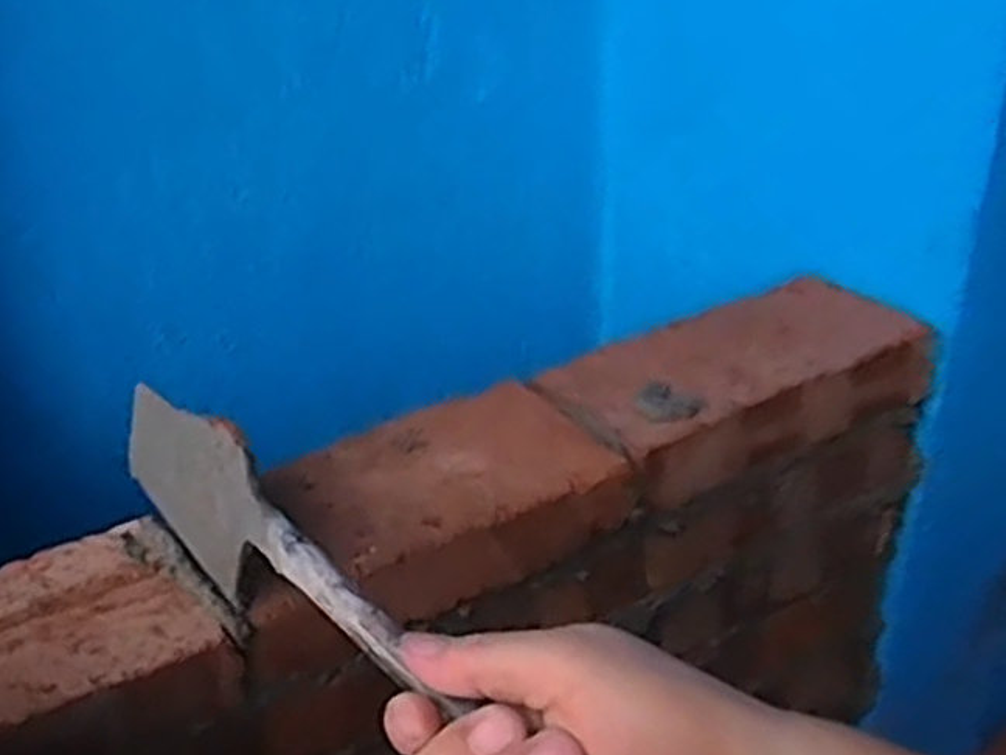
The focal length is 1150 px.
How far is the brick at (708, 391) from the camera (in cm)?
69.2
